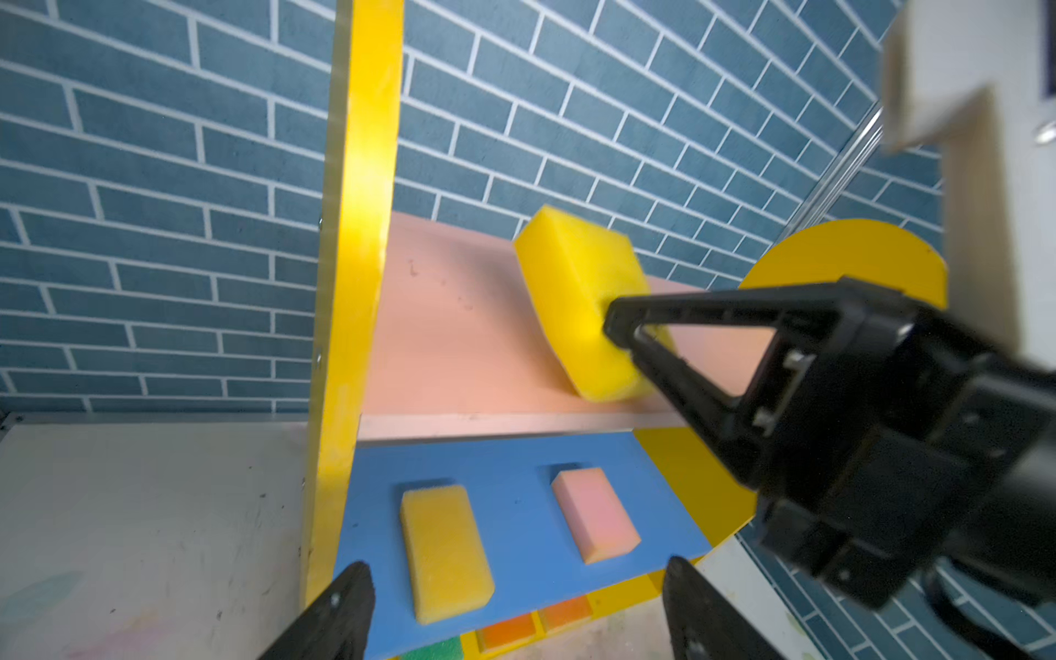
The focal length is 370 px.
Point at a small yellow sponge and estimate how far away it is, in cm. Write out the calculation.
Pixel: (452, 585)
Edges: (408, 559), (483, 547)
Size in the image = sqrt((483 - 408)**2 + (559 - 547)**2) = 76 px
True size ~ 7.1 cm
Distance = focal length * true size / size in the image = 370 * 7.1 / 76 = 34.6 cm
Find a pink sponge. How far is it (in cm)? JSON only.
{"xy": [606, 537], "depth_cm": 42.5}
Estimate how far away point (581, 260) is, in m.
0.163
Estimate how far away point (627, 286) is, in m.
0.179
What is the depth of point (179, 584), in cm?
40.3
